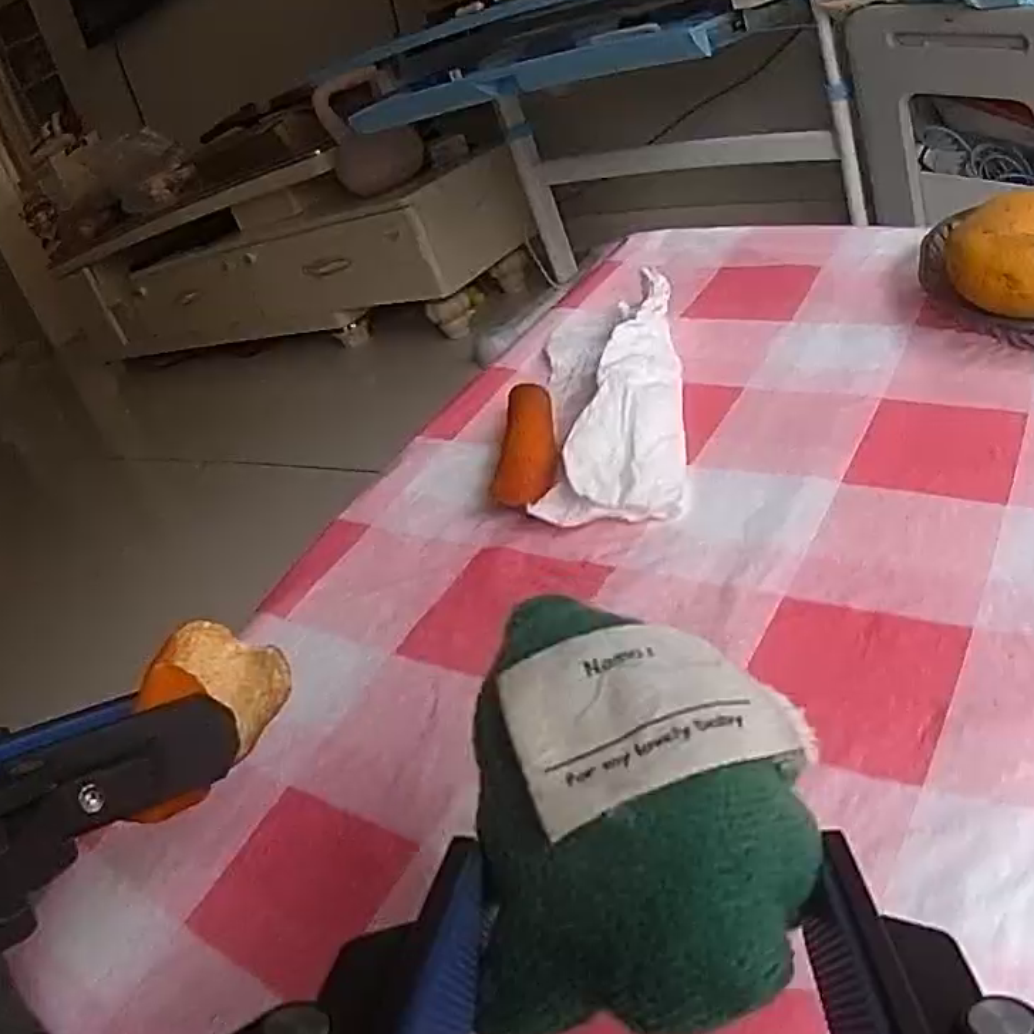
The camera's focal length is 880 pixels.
Prompt: Can you estimate how wide the white label actually is? Roughly is fine. Reply in plain English.
Response: I'd put it at 3 cm.

